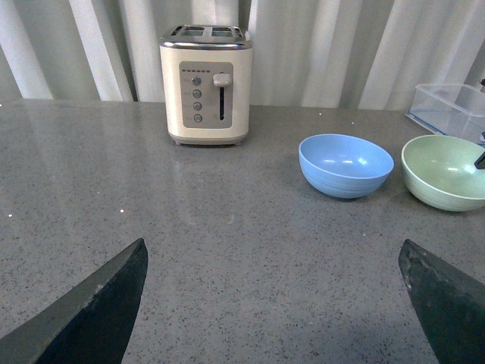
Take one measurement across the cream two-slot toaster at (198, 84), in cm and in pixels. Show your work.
Real size ~ 14.2 cm
Opposite edges: (164, 84), (250, 84)
Size in pixels = 250 - 164 = 86 px
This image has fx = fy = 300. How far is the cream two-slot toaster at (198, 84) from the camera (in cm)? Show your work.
Depth = focal length * real size / size in pixels = 300 * 14.2 / 86 = 49.5 cm
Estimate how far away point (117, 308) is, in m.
0.080
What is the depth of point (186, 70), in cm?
46.9
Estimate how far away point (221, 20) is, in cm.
65.4
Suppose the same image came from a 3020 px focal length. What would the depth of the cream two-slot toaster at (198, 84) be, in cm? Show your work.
Depth = focal length * real size / size in pixels = 3020 * 14.2 / 86 = 498.7 cm
